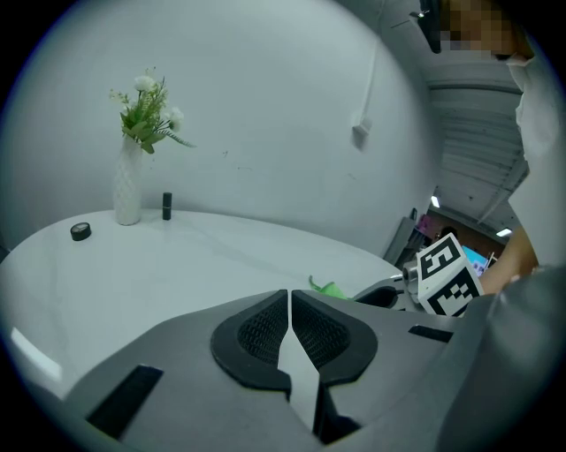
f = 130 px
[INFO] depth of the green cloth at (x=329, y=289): 20 centimetres.
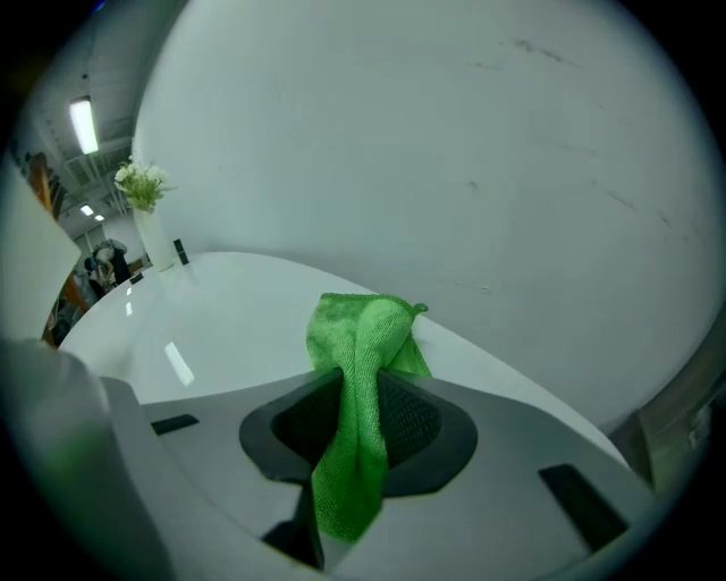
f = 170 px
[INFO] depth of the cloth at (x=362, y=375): 10 centimetres.
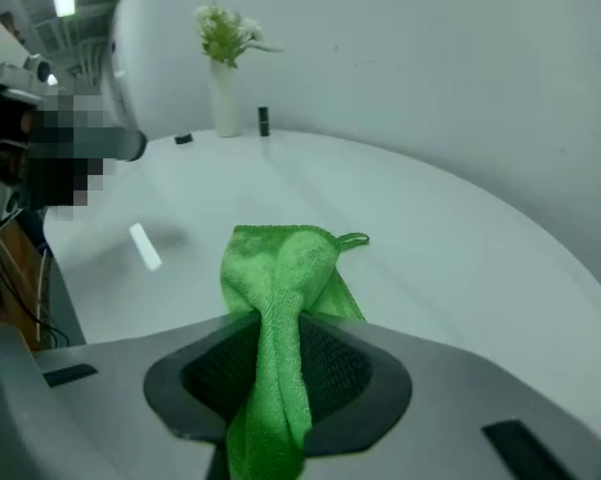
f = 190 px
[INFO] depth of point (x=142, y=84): 104 centimetres.
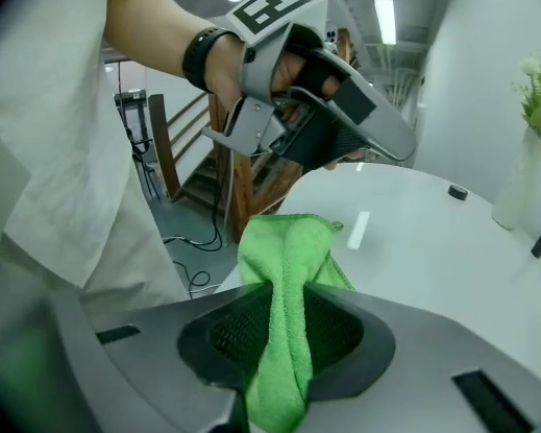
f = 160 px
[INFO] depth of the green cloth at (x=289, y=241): 12 centimetres.
